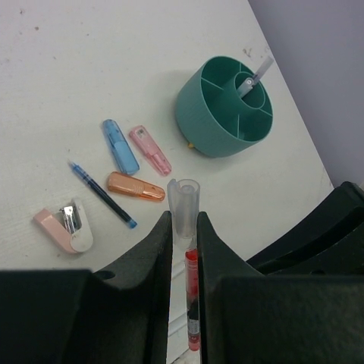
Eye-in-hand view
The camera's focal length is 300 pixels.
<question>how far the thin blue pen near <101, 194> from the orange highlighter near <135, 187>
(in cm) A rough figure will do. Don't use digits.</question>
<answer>five centimetres</answer>
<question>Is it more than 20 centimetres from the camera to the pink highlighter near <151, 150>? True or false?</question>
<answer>true</answer>
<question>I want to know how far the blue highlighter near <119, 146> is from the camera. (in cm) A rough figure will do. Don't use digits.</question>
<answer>forty-two centimetres</answer>
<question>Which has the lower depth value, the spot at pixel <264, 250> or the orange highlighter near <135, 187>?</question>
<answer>the spot at pixel <264, 250></answer>
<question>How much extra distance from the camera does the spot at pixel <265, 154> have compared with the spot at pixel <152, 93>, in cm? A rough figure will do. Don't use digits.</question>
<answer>ten centimetres</answer>
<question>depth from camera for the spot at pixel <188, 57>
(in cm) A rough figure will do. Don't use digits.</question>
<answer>fifty-six centimetres</answer>
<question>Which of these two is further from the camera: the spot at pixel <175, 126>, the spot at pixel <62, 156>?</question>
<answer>the spot at pixel <175, 126></answer>
